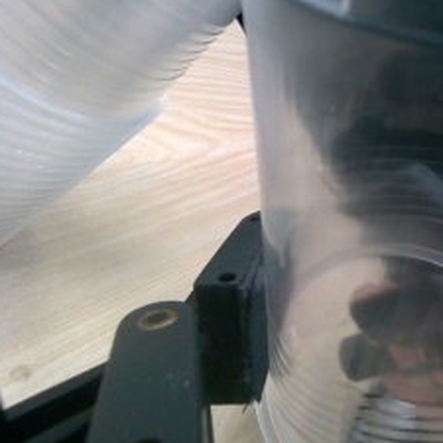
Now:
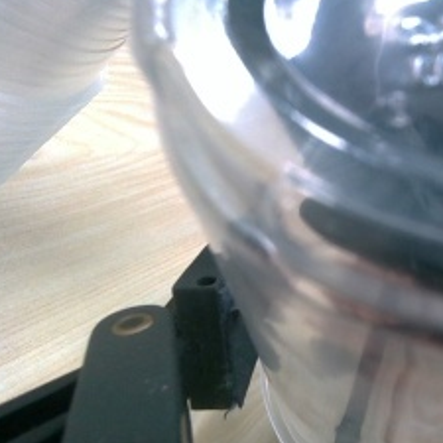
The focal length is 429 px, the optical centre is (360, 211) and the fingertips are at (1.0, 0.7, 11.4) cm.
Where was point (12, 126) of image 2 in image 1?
[81, 144]
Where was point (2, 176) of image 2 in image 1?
[65, 188]
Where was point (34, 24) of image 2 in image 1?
[116, 56]
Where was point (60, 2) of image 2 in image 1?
[139, 38]
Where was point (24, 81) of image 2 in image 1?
[99, 105]
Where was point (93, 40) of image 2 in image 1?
[161, 69]
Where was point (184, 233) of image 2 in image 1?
[214, 237]
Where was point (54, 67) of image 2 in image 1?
[126, 93]
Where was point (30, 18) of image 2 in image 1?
[113, 52]
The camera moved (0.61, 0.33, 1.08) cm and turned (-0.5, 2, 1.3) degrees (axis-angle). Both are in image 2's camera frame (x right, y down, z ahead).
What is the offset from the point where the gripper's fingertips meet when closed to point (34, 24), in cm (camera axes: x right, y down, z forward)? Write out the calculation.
Match in image 1: (116, 56)
Lens distortion: small
Without the rotation = (116, 56) rotated by (0.5, -2, -1.3) degrees = (91, 54)
Shift in x = 91 - 34 = 57 px
Pixels from centre = 91 - 360 = -269 px
Depth = (focal length * move right - pixels from centre * move ahead) / shift = (429 * 0.61 - (-269) * 1.08) / 57 = (261.69 - (-290.52)) / 57 = 552.21 / 57 = 9.7 cm
Right of the camera = (x - centre x) * depth / focal length = (34 - 360) * 9.7 / 429 = -7.4 cm
Down from the camera = (y - centre y) * depth / focal length = (24 - 211) * 9.7 / 429 = -4.2 cm
From the fingertips = (right, down, depth) - fingertips = (-7.4, -4.2, 9.7) - (1.0, 0.7, 11.4) = (-8.4, -4.9, -1.7) cm
Would closing now pinch that exact spot? no
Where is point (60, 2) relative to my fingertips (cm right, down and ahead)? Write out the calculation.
Match in image 1: (139, 38)
Lens distortion: small
Without the rotation = (139, 38) rotated by (0.5, -2, -1.3) degrees = (115, 36)
Shift in x = 115 - 60 = 55 px
Pixels from centre = 115 - 360 = -245 px
Depth = (focal length * move right - pixels from centre * move ahead) / shift = (429 * 0.61 - (-245) * 1.08) / 55 = (261.69 - (-264.6)) / 55 = 526.29 / 55 = 9.6 cm
Right of the camera = (x - centre x) * depth / focal length = (60 - 360) * 9.6 / 429 = -6.7 cm
Down from the camera = (y - centre y) * depth / focal length = (2 - 211) * 9.6 / 429 = -4.7 cm
From the fingertips = (right, down, depth) - fingertips = (-6.7, -4.7, 9.6) - (1.0, 0.7, 11.4) = (-7.7, -5.4, -1.8) cm
Would closing now pinch that exact spot? no
